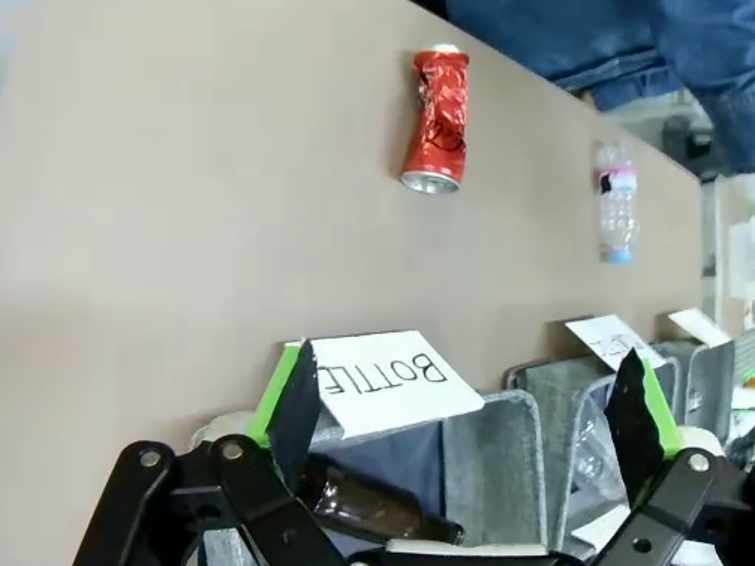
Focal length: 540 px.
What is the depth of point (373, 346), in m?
0.425
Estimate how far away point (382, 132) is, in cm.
47.5
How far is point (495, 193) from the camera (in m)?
0.580
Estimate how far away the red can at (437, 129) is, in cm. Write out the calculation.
True size ~ 13.4 cm
Edge pixels: (431, 191), (446, 45)
Size in pixels = sqrt((446 - 431)**2 + (191 - 45)**2) = 147 px
Depth = focal length * true size / size in pixels = 540 * 13.4 / 147 = 49.2 cm
